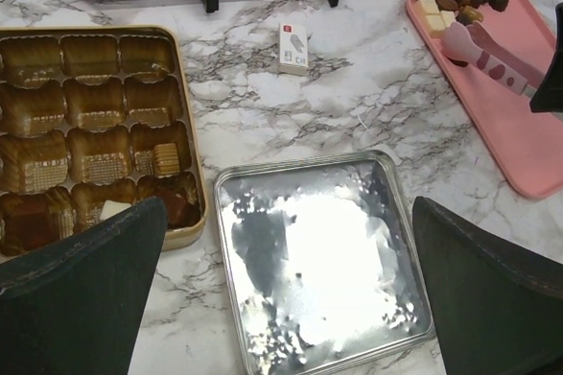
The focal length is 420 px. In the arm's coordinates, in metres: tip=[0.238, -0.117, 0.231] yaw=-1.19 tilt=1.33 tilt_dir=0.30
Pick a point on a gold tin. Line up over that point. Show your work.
Gold tin: at (48, 105)
Spot straight below the gripper: (220, 289)
Error right in the picture ≈ -0.148 m
Error up in the picture ≈ 0.128 m
Picture right, in the arm's axes = (cos(yaw), sin(yaw)) = (cos(-1.19), sin(-1.19)) = (0.372, -0.928)
Picture up, in the arm's axes = (-sin(yaw), cos(yaw)) = (0.928, 0.372)
Move = error right * picture right + error up * picture up = -0.148 * (0.372, -0.928) + 0.128 * (0.928, 0.372) = (0.064, 0.185) m
Goal = tip + move = (0.238, -0.117) + (0.064, 0.185) = (0.302, 0.068) m
Distance to move = sqrt(0.064^2 + 0.185^2) = 0.196 m
Lined up to begin with (within 0.02 m)? 0.196 >= 0.02, so no
